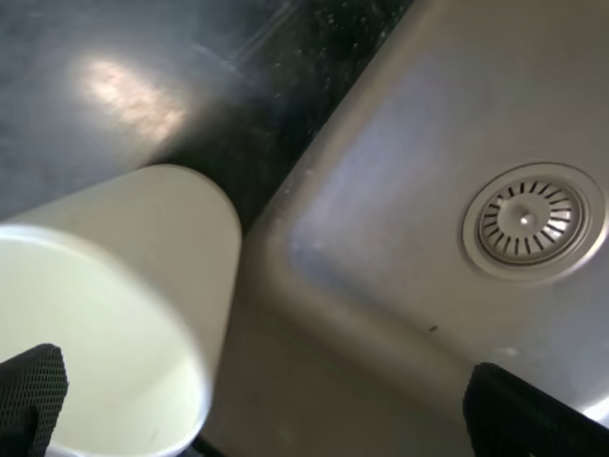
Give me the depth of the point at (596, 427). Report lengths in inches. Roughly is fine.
3 inches
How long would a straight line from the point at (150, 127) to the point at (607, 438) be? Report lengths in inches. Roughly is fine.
6 inches
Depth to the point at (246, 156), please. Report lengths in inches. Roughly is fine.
7 inches
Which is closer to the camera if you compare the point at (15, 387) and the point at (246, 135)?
The point at (15, 387)
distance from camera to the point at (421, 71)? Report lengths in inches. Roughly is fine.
6 inches
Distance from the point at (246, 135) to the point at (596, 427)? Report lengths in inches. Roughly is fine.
5 inches
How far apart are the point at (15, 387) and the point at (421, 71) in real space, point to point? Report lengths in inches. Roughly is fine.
6 inches
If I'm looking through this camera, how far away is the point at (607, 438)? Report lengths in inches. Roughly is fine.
3 inches
